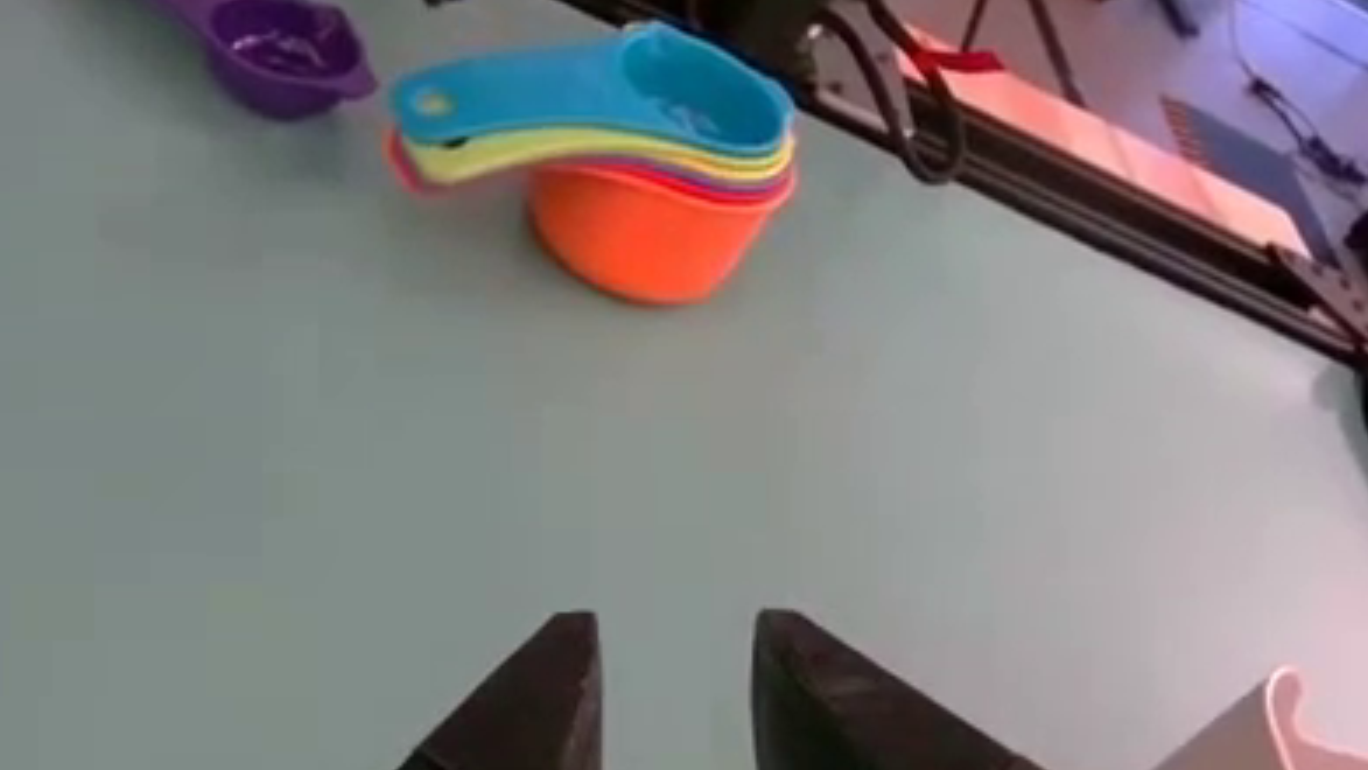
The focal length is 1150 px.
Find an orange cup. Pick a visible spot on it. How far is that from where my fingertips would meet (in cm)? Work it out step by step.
Where the fingertips would meet: at (701, 679), depth ≈ 10.9 cm
Orange cup: at (649, 239), depth ≈ 37.3 cm
Forward = object depth - fingertip depth = 37.3 - 10.9 = 26.4 cm
Right of the fingertips ≈ 0.9 cm
Down from the fingertips ≈ -9.8 cm
Straight-line distance = √(forward² + right² + down²) = √(26.4² + 0.9² + (-9.8)²) = 28.2 cm
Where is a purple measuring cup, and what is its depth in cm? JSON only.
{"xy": [285, 47], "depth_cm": 39.4}
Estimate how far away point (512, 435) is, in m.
0.339
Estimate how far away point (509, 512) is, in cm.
32.0
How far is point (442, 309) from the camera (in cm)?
36.0
